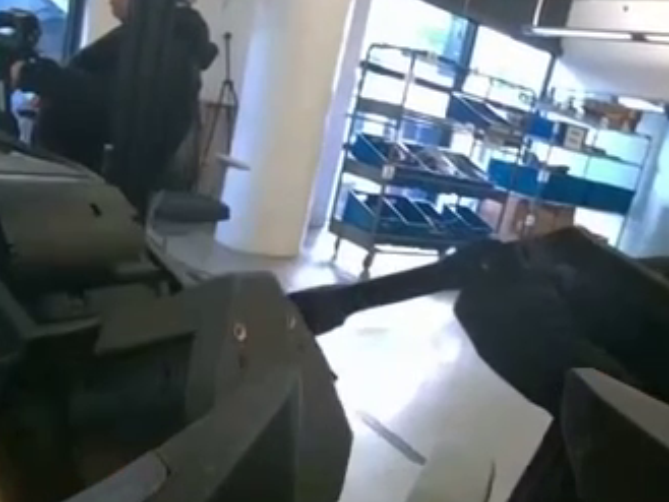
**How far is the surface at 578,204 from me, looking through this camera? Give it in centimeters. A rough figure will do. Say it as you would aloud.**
five hundred eight centimetres

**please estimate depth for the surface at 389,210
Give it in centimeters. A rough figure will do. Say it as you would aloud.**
four hundred seventy-four centimetres

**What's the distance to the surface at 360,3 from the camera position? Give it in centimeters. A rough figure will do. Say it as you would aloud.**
four hundred forty-seven centimetres

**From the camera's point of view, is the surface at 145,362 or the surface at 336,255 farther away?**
the surface at 336,255

